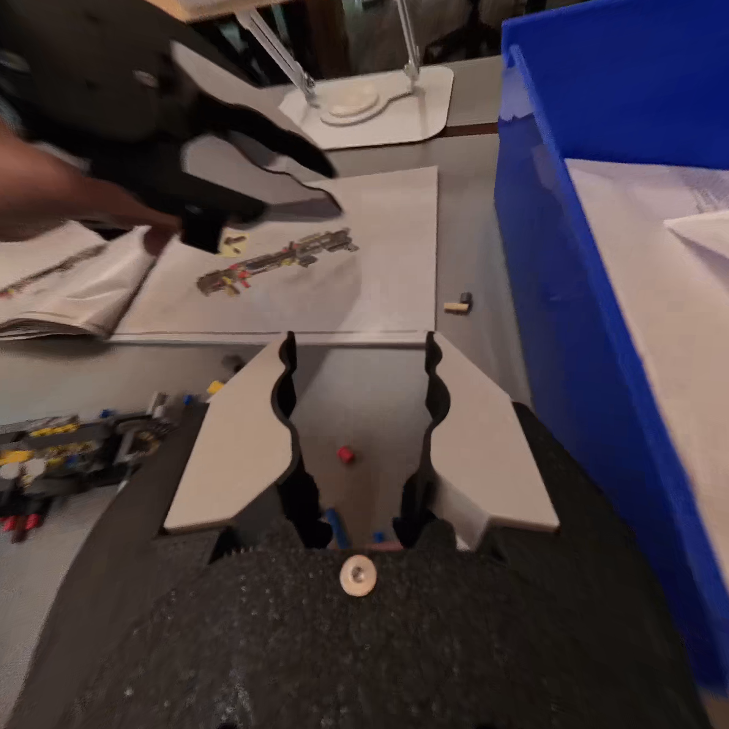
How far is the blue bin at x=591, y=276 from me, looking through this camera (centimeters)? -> 8.7 cm
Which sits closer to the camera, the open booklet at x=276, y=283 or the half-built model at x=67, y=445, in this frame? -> The half-built model
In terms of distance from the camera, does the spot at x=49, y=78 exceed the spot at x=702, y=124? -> Nope
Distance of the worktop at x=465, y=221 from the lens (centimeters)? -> 25.0 cm
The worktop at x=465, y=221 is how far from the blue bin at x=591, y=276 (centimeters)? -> 18.8 cm
